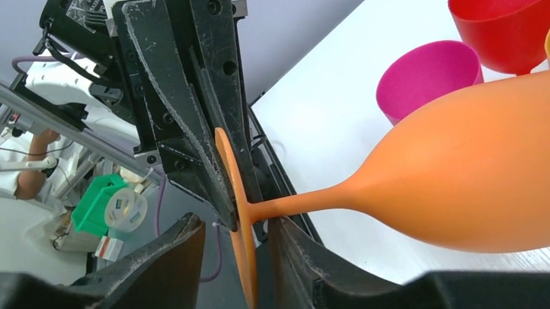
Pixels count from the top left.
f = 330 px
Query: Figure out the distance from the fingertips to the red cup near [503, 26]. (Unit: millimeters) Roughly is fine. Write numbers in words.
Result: Two hundred eighty-four millimetres.
